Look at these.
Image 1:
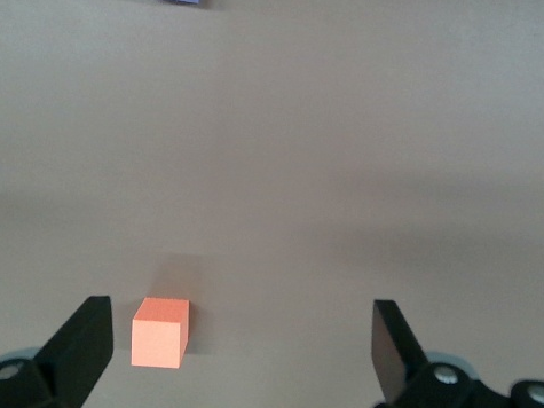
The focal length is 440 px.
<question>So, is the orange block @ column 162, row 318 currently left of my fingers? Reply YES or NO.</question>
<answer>YES.</answer>
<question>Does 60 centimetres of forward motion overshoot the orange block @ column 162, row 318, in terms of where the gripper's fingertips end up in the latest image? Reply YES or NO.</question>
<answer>YES.</answer>
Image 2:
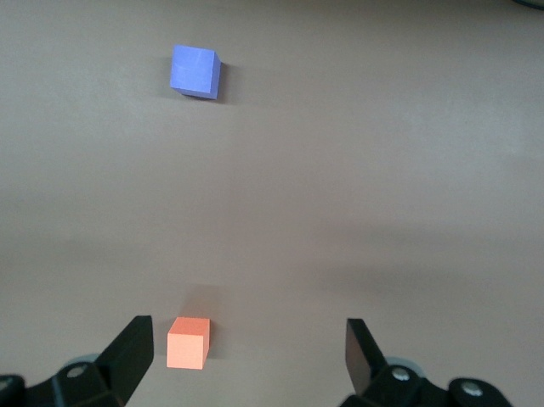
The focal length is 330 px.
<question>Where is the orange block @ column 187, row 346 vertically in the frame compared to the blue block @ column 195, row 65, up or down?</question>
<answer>Down.</answer>
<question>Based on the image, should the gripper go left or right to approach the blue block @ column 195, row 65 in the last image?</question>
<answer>Left.</answer>
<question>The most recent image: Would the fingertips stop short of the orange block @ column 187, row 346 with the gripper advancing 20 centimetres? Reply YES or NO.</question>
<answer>YES.</answer>
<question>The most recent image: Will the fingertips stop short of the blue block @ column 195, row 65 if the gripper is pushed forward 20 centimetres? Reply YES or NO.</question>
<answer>YES.</answer>
